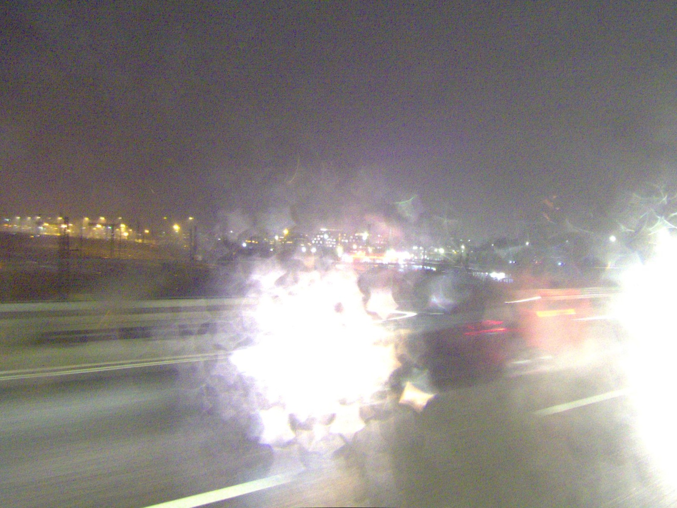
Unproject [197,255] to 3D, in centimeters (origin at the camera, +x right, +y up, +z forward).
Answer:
(-317, -4, 947)

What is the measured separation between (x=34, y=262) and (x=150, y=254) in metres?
2.04

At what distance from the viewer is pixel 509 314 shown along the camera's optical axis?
520 cm

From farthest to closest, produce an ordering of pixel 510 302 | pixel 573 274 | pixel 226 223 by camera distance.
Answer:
pixel 226 223, pixel 573 274, pixel 510 302

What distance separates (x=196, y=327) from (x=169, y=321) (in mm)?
489

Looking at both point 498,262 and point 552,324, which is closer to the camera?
point 552,324

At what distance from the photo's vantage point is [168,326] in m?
6.98

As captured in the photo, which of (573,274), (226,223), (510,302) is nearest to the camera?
(510,302)

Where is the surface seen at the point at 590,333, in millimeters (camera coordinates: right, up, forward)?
(5033, -1536, 8197)

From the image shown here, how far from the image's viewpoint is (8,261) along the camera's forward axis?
26.1ft

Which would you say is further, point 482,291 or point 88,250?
point 88,250

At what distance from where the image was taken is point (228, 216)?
2707 centimetres

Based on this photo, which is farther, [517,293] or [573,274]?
[573,274]

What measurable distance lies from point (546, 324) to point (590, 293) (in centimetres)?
810

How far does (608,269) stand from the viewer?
1932 centimetres

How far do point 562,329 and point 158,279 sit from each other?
7796 mm

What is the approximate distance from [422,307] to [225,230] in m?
23.7

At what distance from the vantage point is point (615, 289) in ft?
42.6

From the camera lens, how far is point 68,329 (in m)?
6.72

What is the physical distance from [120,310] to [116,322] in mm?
1128

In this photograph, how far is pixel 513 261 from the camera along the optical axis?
49.2 feet

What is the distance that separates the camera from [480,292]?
219 inches

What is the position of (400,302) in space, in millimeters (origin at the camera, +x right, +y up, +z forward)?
(751, -571, 5031)
